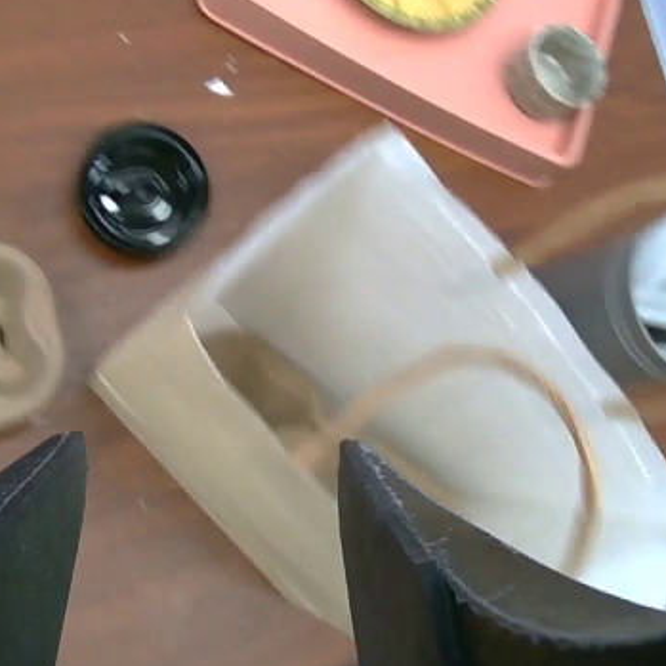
<question>Which side edge of the image is the black lid not nearer to than the handle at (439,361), left or right?</question>
<answer>right</answer>
<question>After a horizontal flip of the picture, which one should I tell a viewer is the rightmost, the handle or the black lid?</question>
<answer>the black lid</answer>
